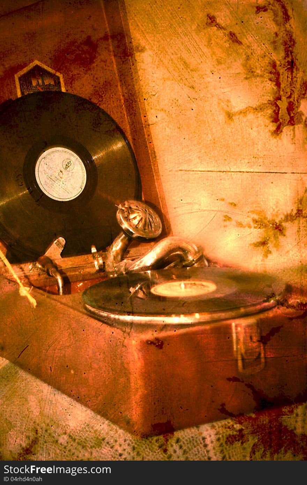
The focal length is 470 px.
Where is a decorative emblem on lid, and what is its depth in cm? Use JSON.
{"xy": [38, 79], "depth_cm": 75.5}
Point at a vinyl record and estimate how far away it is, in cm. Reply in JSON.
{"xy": [181, 296], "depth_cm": 56.5}
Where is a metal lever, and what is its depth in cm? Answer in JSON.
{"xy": [50, 265], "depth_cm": 67.8}
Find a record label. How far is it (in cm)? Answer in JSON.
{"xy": [183, 288], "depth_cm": 60.0}
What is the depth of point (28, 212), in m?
0.679
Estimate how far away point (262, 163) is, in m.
0.820
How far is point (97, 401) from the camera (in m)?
0.519
